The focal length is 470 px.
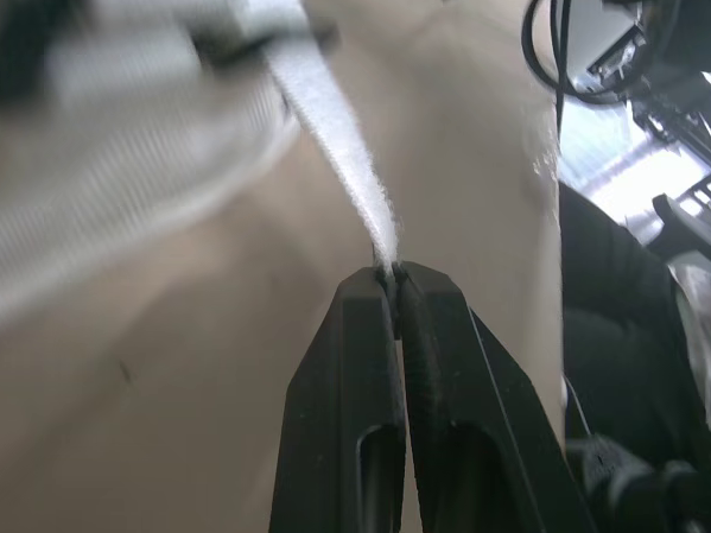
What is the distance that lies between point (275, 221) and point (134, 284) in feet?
0.16

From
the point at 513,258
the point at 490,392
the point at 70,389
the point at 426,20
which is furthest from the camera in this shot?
the point at 426,20

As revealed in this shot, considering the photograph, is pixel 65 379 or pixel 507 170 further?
pixel 507 170

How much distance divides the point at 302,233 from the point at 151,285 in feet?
0.17

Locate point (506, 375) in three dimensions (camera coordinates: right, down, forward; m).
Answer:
(0.022, 0.016, 0.067)

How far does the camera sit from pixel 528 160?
0.27 m

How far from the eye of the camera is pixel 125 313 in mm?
107

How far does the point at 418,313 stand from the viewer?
7.6 centimetres

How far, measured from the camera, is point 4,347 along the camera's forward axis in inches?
3.59

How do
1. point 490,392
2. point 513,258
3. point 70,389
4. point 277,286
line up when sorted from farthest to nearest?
point 513,258 > point 277,286 > point 70,389 > point 490,392

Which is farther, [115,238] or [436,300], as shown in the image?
[115,238]

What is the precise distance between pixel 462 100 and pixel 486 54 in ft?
0.29

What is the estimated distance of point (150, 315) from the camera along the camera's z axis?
11.0cm

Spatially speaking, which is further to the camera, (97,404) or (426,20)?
(426,20)

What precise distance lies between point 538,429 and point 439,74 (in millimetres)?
257

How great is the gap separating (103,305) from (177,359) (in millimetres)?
20

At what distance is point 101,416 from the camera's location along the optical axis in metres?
0.09

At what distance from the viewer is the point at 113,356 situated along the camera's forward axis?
101 mm

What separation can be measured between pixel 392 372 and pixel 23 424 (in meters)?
0.07

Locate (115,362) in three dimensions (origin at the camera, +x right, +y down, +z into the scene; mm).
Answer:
(-52, 21, 101)

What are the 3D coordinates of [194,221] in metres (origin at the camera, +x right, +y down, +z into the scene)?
(-0.044, -0.013, 0.128)

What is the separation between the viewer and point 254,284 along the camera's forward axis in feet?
0.43

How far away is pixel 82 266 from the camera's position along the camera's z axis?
0.337 ft
